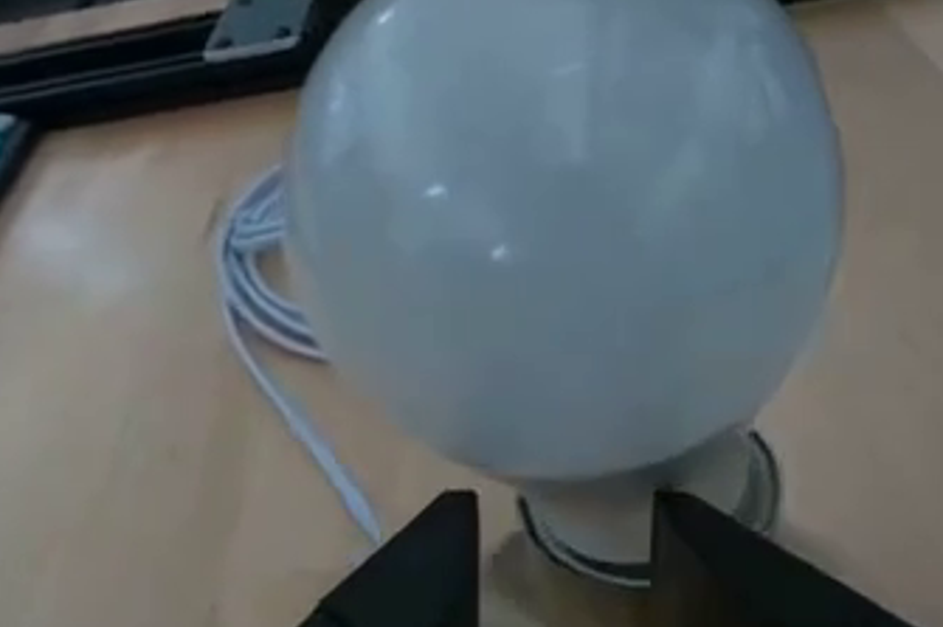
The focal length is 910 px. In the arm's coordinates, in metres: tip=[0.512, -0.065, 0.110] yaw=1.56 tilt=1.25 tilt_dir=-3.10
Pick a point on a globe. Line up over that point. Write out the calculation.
Globe: at (553, 192)
Spot straight below the gripper: (561, 528)
Gap right in the picture ≈ 0.004 m
Gap up in the picture ≈ -0.005 m (measured in the arm's xy plane; from this camera angle, the point appears above the landing spot)
Picture right, in the arm's axes = (cos(yaw), sin(yaw)) = (cos(1.56), sin(1.56)) = (0.011, 1.000)
Picture up, in the arm's axes = (-sin(yaw), cos(yaw)) = (-1.000, 0.011)
Move = gap right · picture right + gap up · picture up = 0.004 · (0.011, 1.000) + (-0.005) · (-1.000, 0.011) = (0.005, 0.004) m
Goal = tip + move = (0.512, -0.065) + (0.005, 0.004) = (0.517, -0.061) m
Length of the move = √(0.005² + 0.004²) = 0.006 m
Lined up already (within 0.02 m)? 0.006 < 0.02, so yes
